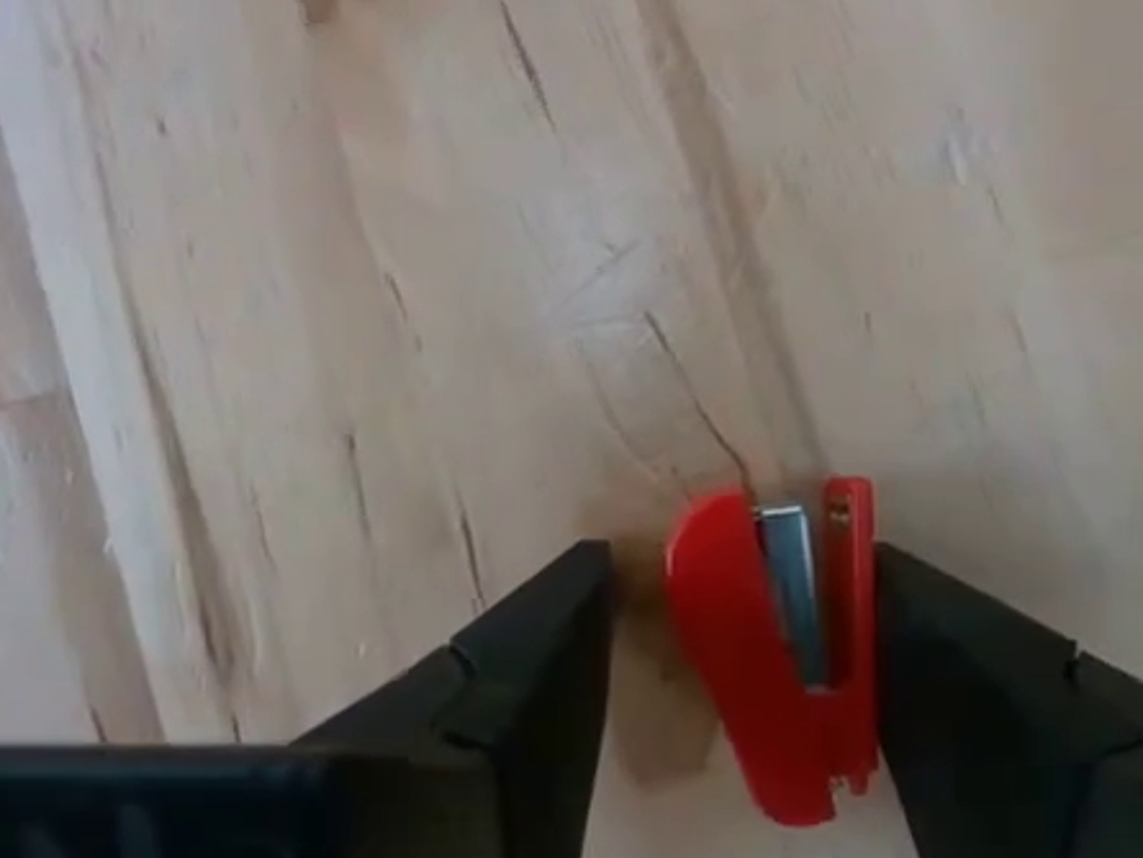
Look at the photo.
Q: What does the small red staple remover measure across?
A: 2.2cm.
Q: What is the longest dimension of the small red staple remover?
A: 3.6cm.
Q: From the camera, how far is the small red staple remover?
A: 9.6cm.
